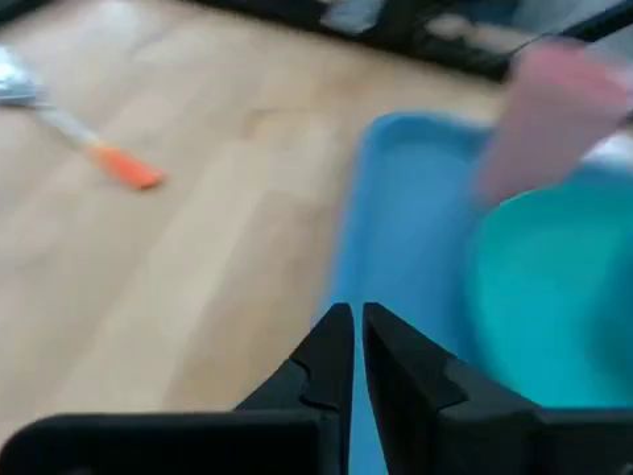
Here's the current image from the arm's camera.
width of the pale pink plastic cup located at 528,162: 7 centimeters
the pale pink plastic cup located at 528,162 distance from viewpoint: 30 centimeters
